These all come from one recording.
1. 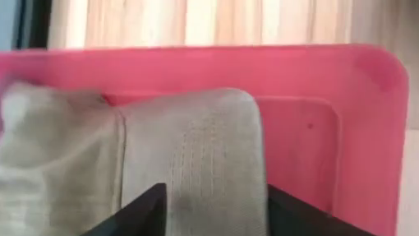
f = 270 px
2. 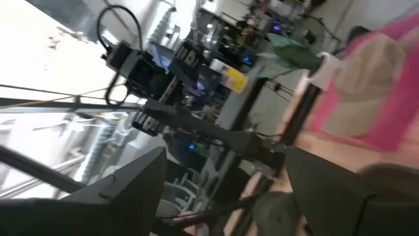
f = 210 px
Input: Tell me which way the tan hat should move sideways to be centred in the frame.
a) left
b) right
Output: a) left
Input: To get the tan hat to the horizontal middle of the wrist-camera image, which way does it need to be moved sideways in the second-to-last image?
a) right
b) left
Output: a) right
